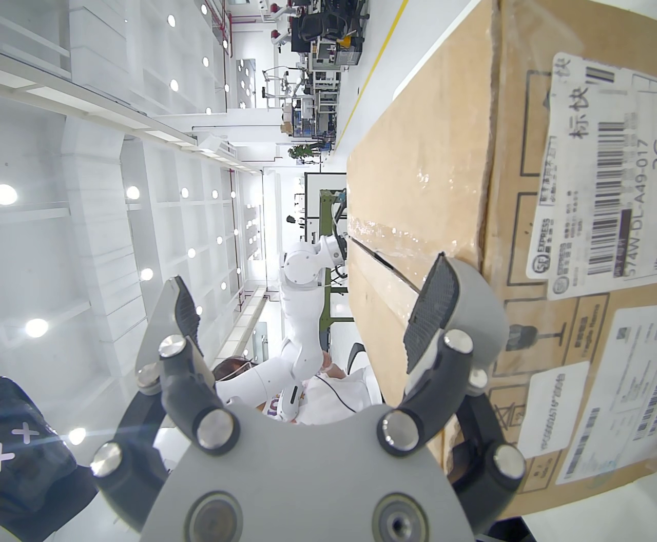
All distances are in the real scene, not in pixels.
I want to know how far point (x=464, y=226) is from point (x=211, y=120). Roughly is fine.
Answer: about 681 centimetres
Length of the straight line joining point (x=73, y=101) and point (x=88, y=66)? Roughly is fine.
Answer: about 67 centimetres
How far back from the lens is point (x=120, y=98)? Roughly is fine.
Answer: about 383 centimetres
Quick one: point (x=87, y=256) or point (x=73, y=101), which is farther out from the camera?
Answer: point (x=87, y=256)
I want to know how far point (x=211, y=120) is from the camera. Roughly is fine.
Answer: about 554 centimetres
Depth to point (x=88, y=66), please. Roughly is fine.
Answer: about 326 centimetres
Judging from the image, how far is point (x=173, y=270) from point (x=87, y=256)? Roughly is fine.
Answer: about 172 centimetres
